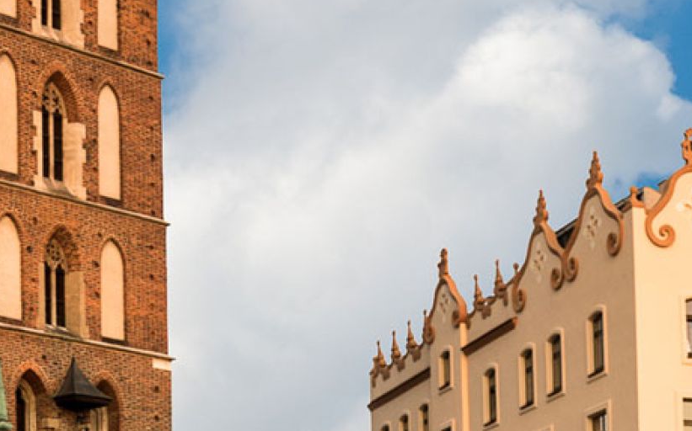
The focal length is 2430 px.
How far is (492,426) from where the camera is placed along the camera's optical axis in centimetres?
5583

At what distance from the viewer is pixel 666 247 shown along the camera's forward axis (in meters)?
48.7

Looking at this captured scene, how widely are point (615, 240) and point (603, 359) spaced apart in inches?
96.1

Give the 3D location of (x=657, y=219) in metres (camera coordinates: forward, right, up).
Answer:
(48.92, 6.24, -0.08)

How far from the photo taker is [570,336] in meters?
51.2

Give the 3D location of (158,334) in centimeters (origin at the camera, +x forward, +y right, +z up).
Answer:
(5296, -410, -260)

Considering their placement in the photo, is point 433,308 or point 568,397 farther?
point 433,308

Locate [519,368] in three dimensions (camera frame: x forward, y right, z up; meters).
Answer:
(54.02, 3.85, -3.39)

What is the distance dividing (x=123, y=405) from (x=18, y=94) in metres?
6.94

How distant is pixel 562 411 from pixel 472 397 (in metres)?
6.01

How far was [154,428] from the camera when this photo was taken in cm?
5228

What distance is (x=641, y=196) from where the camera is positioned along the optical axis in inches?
2083

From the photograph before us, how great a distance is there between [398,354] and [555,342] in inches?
472

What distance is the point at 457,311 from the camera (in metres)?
58.3

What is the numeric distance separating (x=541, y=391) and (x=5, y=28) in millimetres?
13853

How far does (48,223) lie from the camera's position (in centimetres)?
5093

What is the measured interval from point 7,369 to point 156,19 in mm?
9998

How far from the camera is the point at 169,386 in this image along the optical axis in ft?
174

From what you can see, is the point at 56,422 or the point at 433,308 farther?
the point at 433,308

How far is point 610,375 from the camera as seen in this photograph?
49.1 meters

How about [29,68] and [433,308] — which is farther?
[433,308]
